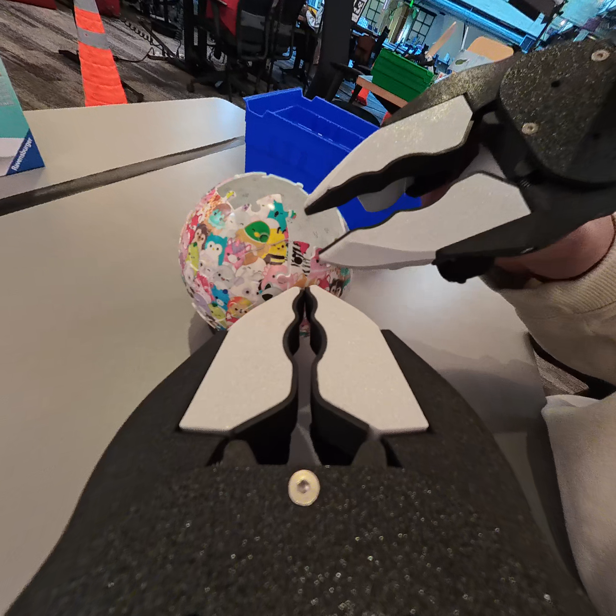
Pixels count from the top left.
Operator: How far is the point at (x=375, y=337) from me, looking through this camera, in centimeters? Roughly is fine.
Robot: 9 centimeters
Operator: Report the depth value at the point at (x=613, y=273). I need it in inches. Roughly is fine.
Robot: 6 inches
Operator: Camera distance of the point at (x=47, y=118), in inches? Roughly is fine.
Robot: 14 inches
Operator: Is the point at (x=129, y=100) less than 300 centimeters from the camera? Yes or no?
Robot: Yes
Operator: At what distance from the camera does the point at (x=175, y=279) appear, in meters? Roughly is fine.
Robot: 0.25 meters
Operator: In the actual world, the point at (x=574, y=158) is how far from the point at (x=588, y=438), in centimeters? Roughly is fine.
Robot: 25 centimeters
